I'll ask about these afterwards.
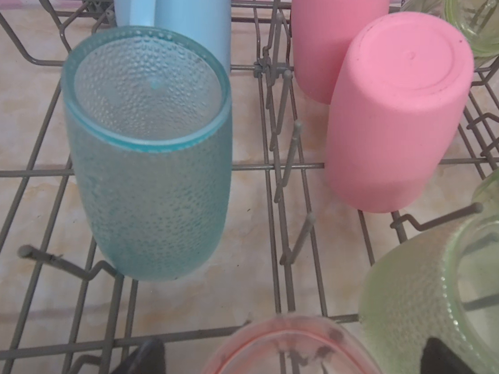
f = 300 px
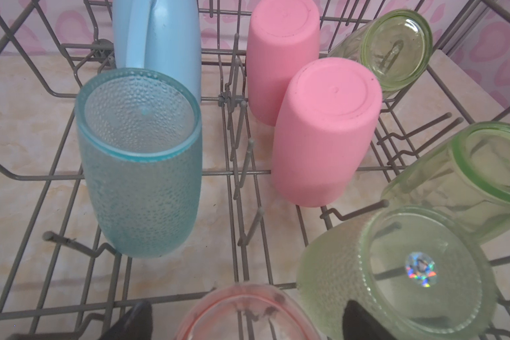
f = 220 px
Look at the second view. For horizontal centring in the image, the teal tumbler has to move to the right.
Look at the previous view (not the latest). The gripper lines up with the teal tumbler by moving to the left.
